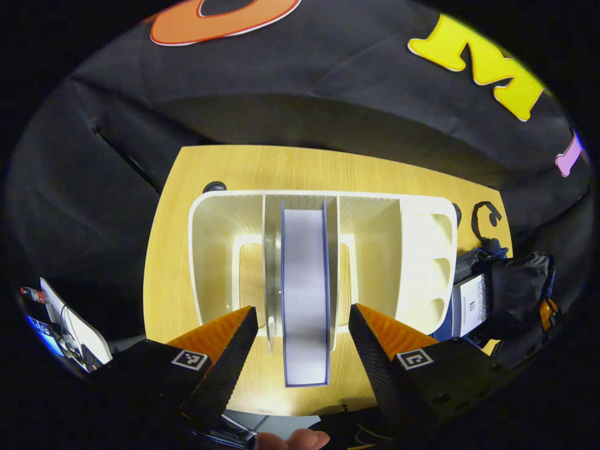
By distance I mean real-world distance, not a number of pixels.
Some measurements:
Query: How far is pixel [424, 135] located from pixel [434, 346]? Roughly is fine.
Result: 45cm
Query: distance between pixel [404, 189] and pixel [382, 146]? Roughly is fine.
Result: 13cm
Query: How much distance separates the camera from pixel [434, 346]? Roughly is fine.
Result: 6cm
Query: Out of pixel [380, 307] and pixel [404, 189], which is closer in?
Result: pixel [380, 307]
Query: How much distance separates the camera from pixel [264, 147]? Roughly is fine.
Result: 43cm
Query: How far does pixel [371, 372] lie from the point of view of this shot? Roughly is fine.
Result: 8cm
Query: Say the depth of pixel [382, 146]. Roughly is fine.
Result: 40cm
